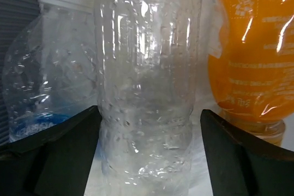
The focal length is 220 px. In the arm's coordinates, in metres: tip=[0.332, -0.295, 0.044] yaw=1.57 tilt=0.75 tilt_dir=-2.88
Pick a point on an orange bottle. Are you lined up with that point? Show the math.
Orange bottle: at (257, 38)
Spot straight below the gripper: (150, 112)
Error right in the picture ≈ 0.059 m
Error up in the picture ≈ 0.048 m
Picture right, in the arm's axes = (cos(yaw), sin(yaw)) = (cos(1.57), sin(1.57)) = (0.001, 1.000)
Picture up, in the arm's axes = (-sin(yaw), cos(yaw)) = (-1.000, 0.001)
Move = error right × picture right + error up × picture up = 0.059 × (0.001, 1.000) + 0.048 × (-1.000, 0.001) = (-0.048, 0.059) m
Goal = tip + move = (0.332, -0.295) + (-0.048, 0.059) = (0.284, -0.236) m
Distance to move = √((-0.048)² + 0.059²) = 0.076 m
Lined up (within 0.02 m)? 0.076 ≥ 0.02, so no
